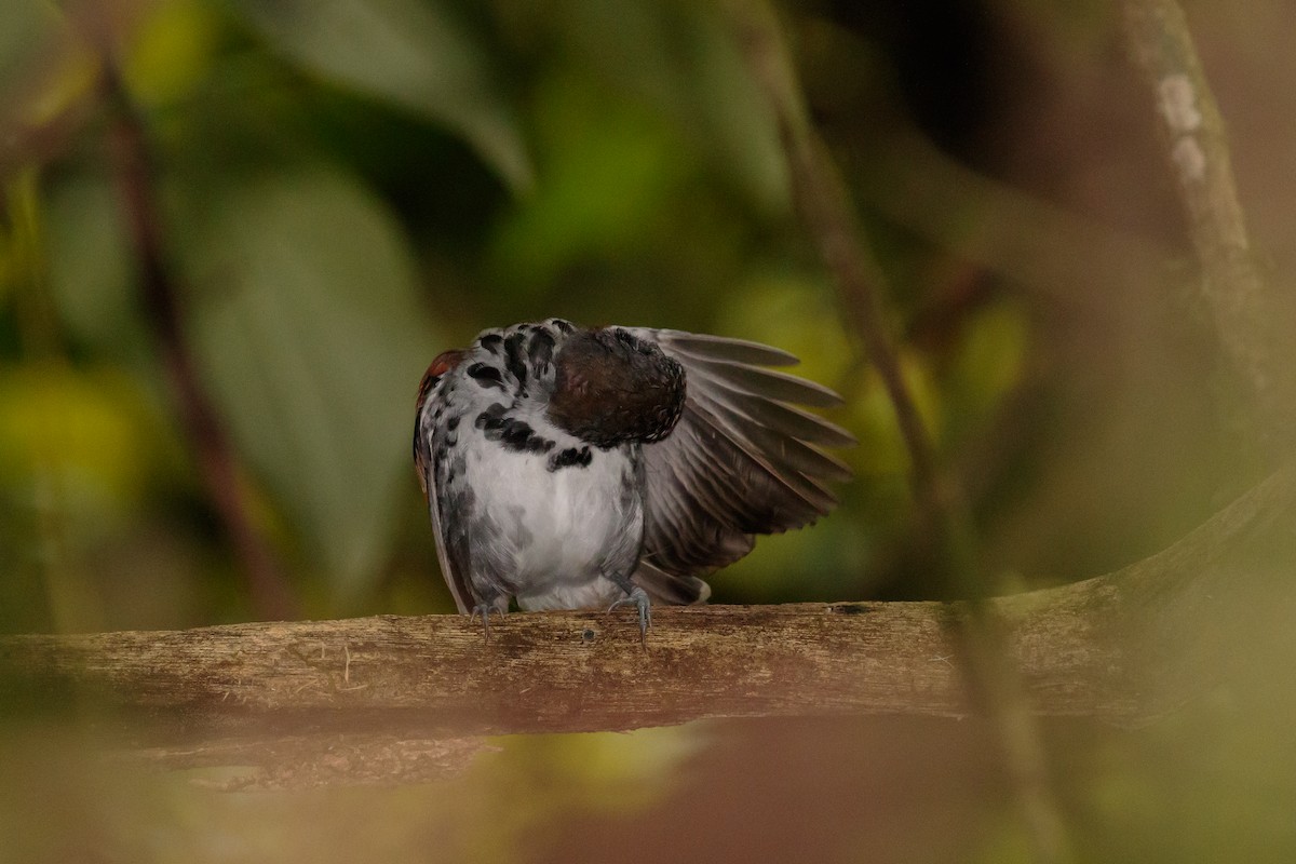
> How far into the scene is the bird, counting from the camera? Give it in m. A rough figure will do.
0.38 meters.
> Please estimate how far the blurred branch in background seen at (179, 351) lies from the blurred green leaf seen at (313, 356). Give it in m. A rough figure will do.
Best guess: 0.03 meters.
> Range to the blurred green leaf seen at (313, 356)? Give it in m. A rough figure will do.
It's roughly 0.34 meters from the lens.
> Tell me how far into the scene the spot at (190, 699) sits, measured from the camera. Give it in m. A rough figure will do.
Around 0.31 meters.
